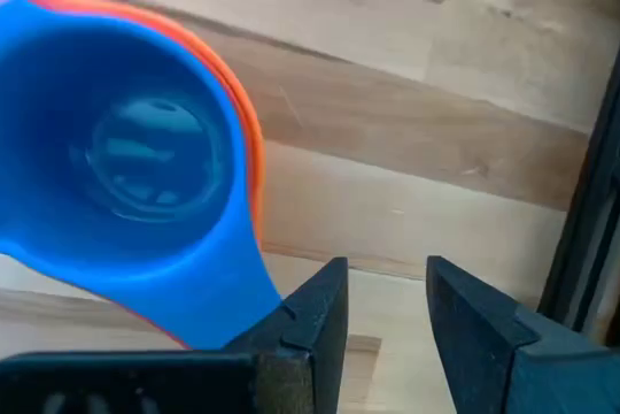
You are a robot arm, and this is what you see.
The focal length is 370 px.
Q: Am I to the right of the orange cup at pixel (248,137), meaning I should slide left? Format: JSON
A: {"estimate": true}
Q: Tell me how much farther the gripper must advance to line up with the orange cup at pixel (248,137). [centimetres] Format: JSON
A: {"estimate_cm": 1.9}
